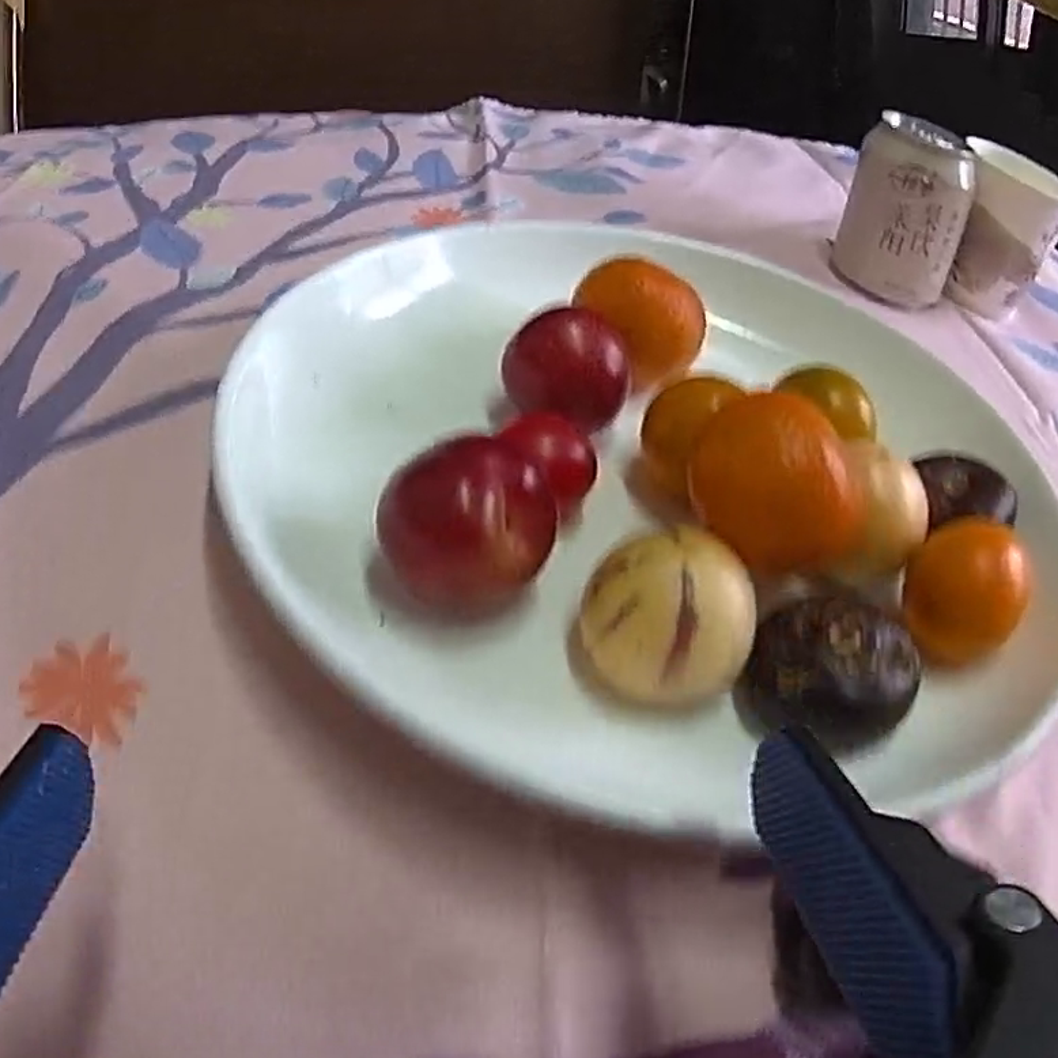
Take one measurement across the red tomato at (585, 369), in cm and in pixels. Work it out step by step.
Physical size ≈ 3.7 cm
Endpoints: (507, 348), (629, 382)
Size in pixels = √((629 - 507)² + (382 - 348)²) = 127 px
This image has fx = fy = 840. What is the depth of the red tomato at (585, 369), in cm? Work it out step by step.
Depth = focal length × physical size / size in pixels = 840 × 3.7 / 127 = 24.5 cm
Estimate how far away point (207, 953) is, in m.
0.141
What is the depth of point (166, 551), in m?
0.217
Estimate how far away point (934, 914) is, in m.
0.066
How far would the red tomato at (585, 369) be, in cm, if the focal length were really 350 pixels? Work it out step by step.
Depth = focal length × physical size / size in pixels = 350 × 3.7 / 127 = 10.2 cm
